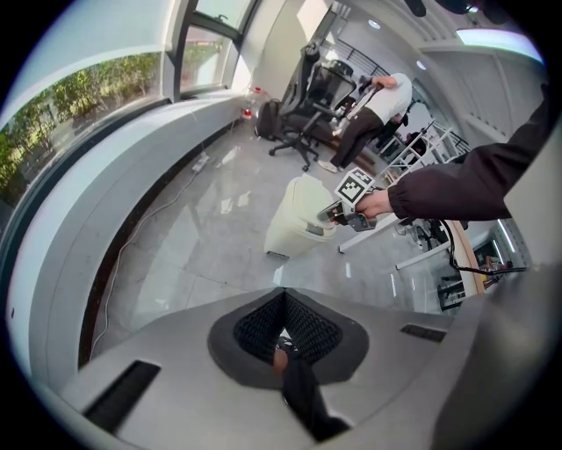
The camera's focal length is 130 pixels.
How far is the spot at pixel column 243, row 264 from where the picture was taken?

About 660 mm.

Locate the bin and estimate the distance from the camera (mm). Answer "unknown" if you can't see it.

column 295, row 220, 432 mm

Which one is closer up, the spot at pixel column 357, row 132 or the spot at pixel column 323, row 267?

Looks like the spot at pixel column 323, row 267.

